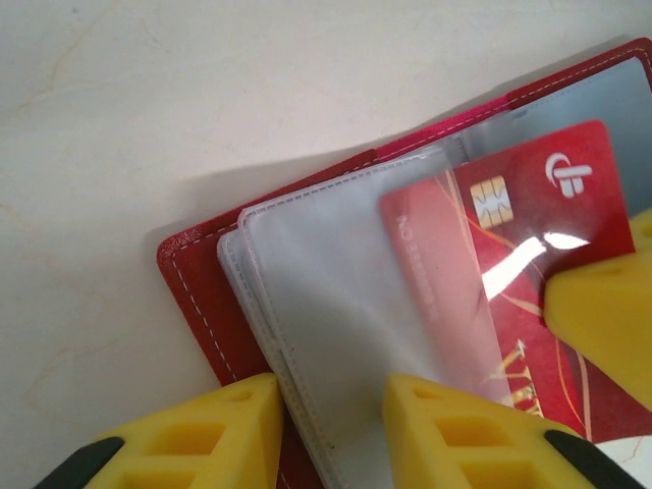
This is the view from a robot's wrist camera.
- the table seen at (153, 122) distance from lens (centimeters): 8.7
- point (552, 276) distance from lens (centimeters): 9.9
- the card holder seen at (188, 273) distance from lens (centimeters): 8.7
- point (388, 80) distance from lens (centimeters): 10.4
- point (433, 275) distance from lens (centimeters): 9.4
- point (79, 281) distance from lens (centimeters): 8.3
